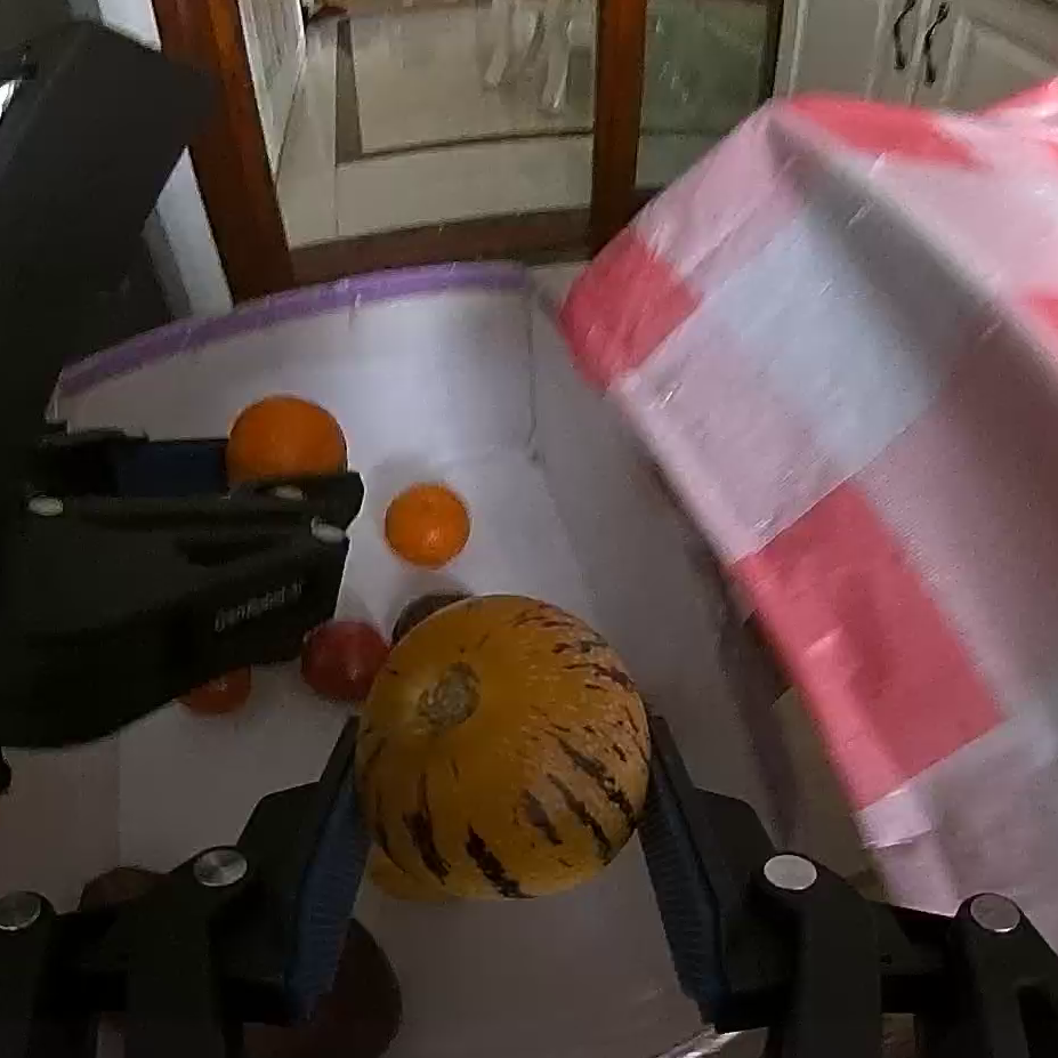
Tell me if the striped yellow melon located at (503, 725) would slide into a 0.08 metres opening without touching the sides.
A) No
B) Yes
B) Yes
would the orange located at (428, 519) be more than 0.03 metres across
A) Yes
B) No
A) Yes
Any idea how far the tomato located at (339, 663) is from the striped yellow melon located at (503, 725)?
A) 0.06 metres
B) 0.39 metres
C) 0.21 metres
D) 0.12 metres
C) 0.21 metres
